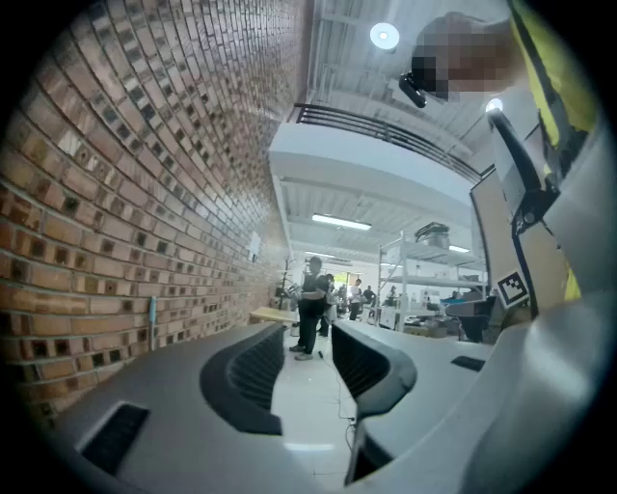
What depth would a depth sensor at the camera report for pixel (206, 153)? I need it in m. Just the number.
0.58
Calculate the distance from pixel (398, 140) to pixel (420, 146). I need it in m. Just the number.
0.52
How far off is pixel (437, 204) from whoever took this picture? I need it in m. Just the number.
1.70
How far away does pixel (398, 140) sit from the point where this was shot? I need it in m. Just the number.
1.91
Is pixel (215, 303) located more distant from the camera compared to pixel (420, 146)?
no
